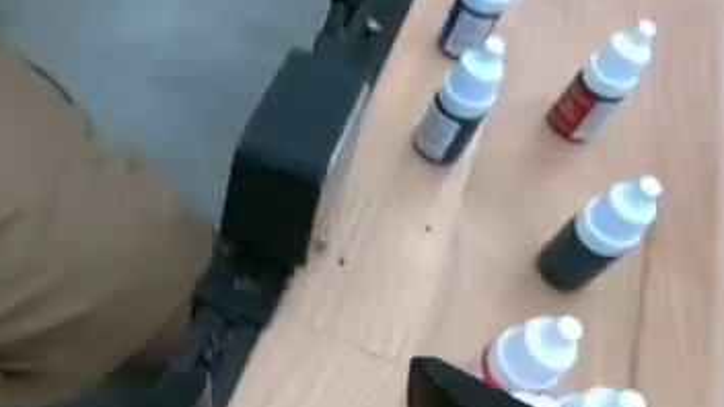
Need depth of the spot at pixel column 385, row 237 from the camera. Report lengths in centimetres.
22.6cm

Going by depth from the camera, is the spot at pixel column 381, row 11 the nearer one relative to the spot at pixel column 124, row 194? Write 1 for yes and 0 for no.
1

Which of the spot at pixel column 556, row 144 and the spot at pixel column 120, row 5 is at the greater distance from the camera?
the spot at pixel column 120, row 5

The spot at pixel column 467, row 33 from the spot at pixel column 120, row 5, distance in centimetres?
122.7cm

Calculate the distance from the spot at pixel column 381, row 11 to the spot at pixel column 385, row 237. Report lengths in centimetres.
12.0cm

